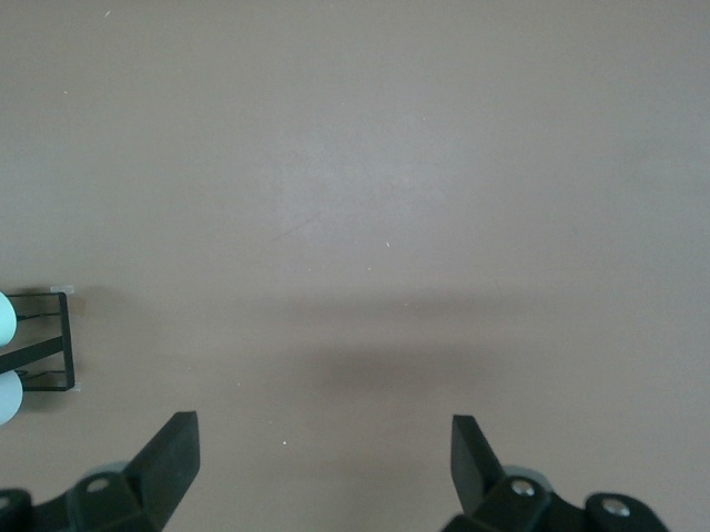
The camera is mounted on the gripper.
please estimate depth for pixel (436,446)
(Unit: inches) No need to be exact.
22 inches

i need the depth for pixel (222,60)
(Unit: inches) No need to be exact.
21 inches

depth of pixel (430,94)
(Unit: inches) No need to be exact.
21 inches

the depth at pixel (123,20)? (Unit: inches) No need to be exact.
21 inches

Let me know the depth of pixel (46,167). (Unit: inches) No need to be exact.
22 inches

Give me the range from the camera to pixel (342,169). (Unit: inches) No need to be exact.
21 inches

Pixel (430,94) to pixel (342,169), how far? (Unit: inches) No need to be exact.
6 inches

